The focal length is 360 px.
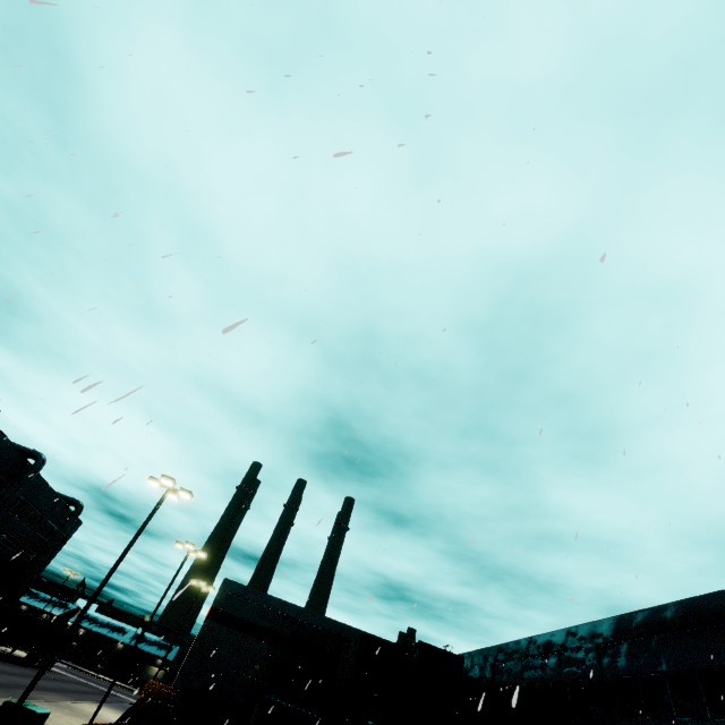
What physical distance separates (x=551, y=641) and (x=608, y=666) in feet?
14.4

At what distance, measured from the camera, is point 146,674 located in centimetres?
7894

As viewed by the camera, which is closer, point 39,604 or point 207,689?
point 207,689

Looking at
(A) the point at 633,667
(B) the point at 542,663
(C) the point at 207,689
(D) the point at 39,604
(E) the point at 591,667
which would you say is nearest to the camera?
(A) the point at 633,667

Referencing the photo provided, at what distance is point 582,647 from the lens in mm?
19500

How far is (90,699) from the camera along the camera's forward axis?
34.7 meters

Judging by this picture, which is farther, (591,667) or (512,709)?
(512,709)

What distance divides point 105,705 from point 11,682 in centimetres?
862

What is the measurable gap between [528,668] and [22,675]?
4354 cm

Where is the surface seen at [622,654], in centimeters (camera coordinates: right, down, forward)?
(1242, 1393, 1731)

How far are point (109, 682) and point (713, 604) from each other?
8824cm

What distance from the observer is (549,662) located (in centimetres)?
2147

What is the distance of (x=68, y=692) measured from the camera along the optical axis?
33.7 meters

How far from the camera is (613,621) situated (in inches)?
714

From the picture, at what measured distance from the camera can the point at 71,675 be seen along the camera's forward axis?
1975 inches

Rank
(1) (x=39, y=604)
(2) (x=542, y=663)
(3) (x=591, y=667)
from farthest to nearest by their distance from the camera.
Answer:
(1) (x=39, y=604) → (2) (x=542, y=663) → (3) (x=591, y=667)

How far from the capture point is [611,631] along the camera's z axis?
18.1 metres

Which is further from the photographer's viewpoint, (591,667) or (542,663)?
(542,663)

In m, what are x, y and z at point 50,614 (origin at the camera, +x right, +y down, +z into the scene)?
(-66.51, 53.71, 77.25)

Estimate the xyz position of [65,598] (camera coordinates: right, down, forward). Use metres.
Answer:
(-65.16, 51.76, 79.44)

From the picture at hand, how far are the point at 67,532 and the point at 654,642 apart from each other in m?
67.0

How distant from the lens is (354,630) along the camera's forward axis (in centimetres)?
3494

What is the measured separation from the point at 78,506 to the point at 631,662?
62.0m
